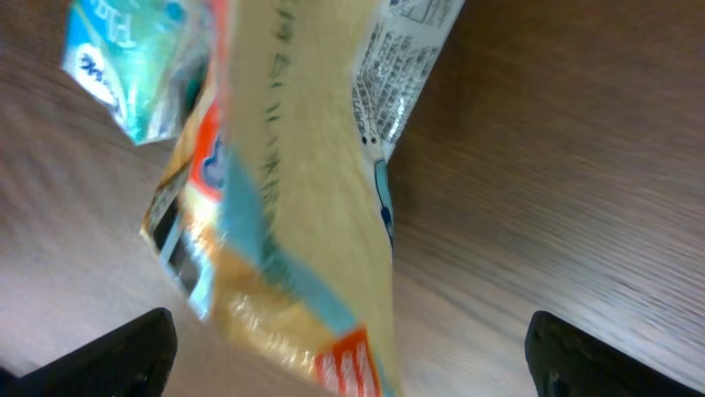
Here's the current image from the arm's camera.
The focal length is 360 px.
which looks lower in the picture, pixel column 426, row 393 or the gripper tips Pixel column 426, row 393
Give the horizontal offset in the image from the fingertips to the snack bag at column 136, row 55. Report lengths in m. Left 0.076 m
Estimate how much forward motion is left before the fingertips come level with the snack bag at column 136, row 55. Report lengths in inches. About 2.5 in
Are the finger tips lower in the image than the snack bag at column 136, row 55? Yes
